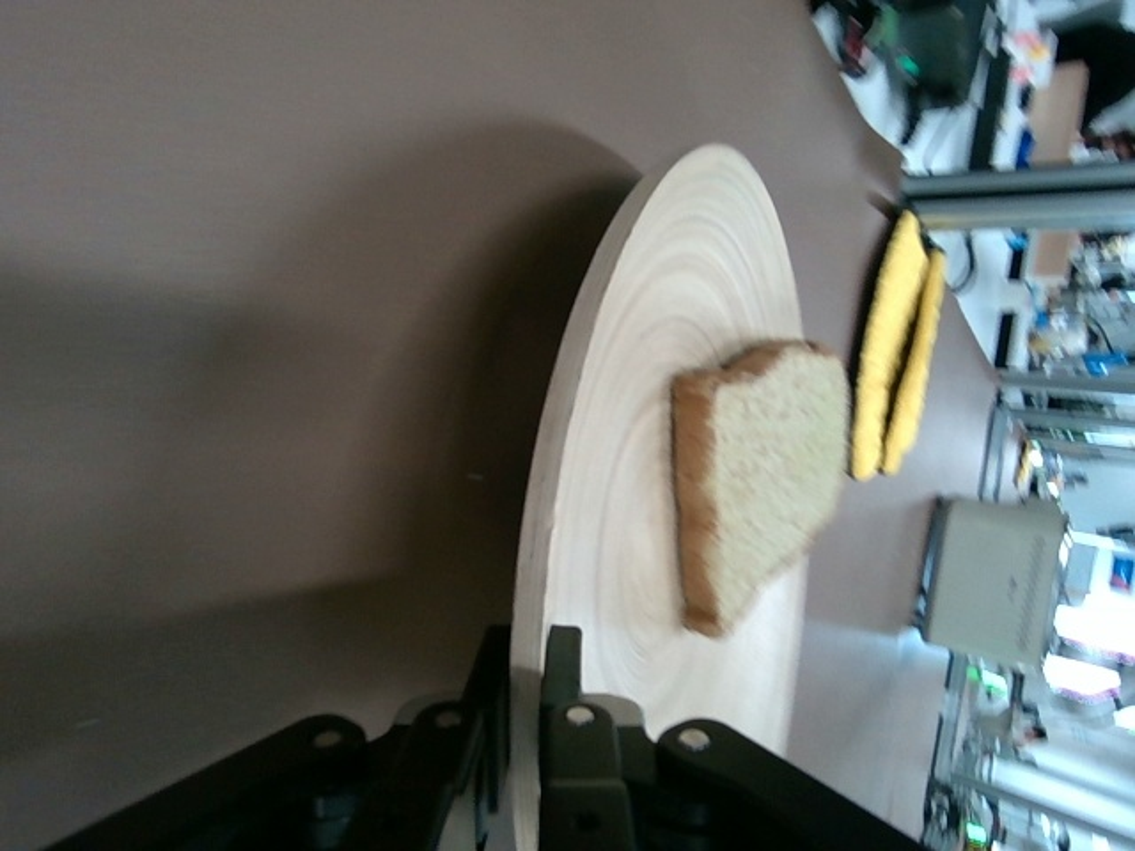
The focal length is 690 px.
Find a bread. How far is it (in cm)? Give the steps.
Position in the image: (763, 421)
Opposite edges: (760, 346), (760, 589)
Size in the image = 589 − 346 = 243 px
Physical size ≈ 10.4 cm
Distance from the camera = focal length × physical size / size in the image = 690 × 10.4 / 243 = 29.5 cm
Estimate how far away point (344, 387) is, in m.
0.179
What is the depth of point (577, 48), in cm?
23.7
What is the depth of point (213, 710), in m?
0.161
